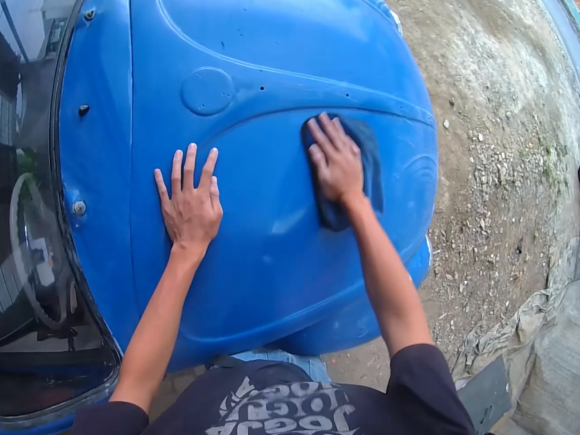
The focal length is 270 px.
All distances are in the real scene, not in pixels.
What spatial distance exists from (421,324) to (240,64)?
0.503m

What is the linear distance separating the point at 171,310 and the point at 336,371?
5.183 feet

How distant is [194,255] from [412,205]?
57.8 cm

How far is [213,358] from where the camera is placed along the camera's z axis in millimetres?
508

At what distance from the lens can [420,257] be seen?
0.945 m

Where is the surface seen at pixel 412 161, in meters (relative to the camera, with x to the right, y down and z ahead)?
(0.329, -0.154, 0.671)

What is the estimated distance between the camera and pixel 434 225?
1.687 m

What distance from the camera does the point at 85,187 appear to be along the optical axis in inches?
14.13

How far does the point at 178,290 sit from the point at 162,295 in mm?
27

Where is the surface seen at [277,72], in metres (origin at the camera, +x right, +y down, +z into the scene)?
(-0.019, -0.271, 0.457)

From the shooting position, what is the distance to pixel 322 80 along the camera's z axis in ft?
1.636

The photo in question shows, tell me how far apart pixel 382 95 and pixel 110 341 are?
78.4cm

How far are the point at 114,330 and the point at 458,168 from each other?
2.130 meters

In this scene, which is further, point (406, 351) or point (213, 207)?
point (213, 207)

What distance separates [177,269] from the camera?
1.260 ft

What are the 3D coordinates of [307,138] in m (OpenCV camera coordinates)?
(0.033, -0.147, 0.496)

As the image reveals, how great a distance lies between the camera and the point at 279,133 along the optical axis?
1.561 ft

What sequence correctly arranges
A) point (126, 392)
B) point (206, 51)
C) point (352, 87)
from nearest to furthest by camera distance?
point (126, 392)
point (206, 51)
point (352, 87)

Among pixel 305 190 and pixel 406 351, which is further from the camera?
pixel 305 190

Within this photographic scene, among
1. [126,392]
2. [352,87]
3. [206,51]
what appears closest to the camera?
[126,392]

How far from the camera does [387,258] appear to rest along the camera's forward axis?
1.305ft

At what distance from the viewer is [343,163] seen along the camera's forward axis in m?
0.499
